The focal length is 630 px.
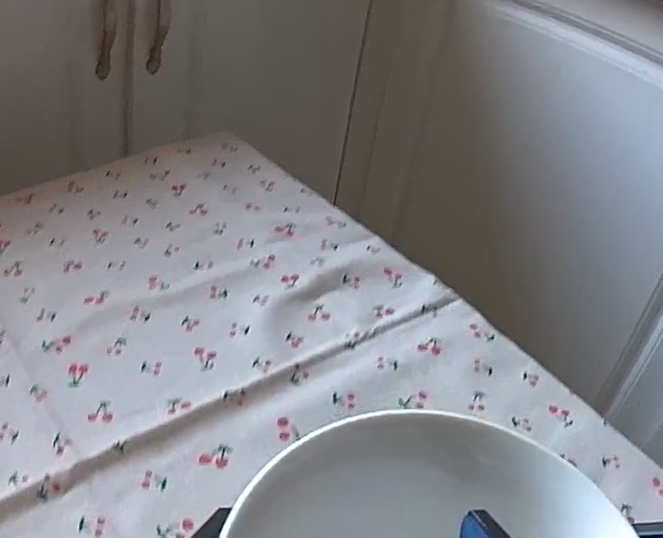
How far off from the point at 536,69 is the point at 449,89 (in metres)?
0.148

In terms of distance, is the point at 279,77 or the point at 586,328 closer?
the point at 586,328

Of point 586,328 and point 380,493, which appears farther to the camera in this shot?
point 586,328

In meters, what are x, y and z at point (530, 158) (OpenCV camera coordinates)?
(0.254, -0.149, 0.780)

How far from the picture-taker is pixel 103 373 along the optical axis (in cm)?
33.7

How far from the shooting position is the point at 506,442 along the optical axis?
0.513 feet

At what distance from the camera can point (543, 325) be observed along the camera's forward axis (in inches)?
33.05

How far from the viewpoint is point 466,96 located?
0.831 metres

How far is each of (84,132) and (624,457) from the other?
0.674m

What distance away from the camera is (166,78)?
29.61 inches

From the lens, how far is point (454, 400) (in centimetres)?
35.2

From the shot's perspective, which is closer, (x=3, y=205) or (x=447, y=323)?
(x=447, y=323)

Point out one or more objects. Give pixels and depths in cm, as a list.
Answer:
- cherry cloth [24,331]: 35.6 cm

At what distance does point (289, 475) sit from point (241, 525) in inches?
0.73

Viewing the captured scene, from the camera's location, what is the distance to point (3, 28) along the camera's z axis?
0.578 m

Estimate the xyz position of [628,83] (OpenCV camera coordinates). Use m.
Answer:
(0.332, -0.224, 0.642)

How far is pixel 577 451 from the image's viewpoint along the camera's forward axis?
0.329m

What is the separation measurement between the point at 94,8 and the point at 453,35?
0.464m
